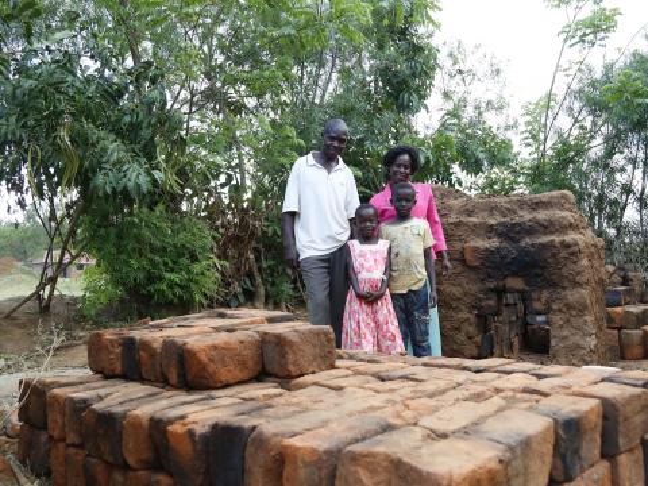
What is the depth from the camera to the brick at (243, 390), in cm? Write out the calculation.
Opposite edges: (206, 392), (280, 388)
Physical size across the line of sight ≈ 27.8 cm
Size in the image = √((280 − 206)² + (392 − 388)²) = 74 px
Focal length ≈ 600 px
Depth = focal length × physical size / size in the image = 600 × 27.8 / 74 = 225.4 cm
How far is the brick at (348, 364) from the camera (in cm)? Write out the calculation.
Opposite edges: (335, 362), (365, 363)
Physical size across the line of sight ≈ 13.2 cm
Size in the image = √((365 − 335)² + (363 − 362)²) = 30 px
Depth = focal length × physical size / size in the image = 600 × 13.2 / 30 = 264.0 cm
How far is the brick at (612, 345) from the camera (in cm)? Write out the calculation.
Opposite edges: (611, 328), (613, 361)
Physical size across the line of sight ≈ 36.4 cm
Size in the image = √((613 − 611)² + (361 − 328)²) = 33 px
Depth = focal length × physical size / size in the image = 600 × 36.4 / 33 = 661.8 cm
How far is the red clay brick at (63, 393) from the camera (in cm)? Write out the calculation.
Opposite edges: (53, 439), (116, 379)
Physical size across the line of sight ≈ 36.7 cm
Size in the image = √((116 − 53)² + (439 − 379)²) = 87 px
Depth = focal length × physical size / size in the image = 600 × 36.7 / 87 = 253.1 cm
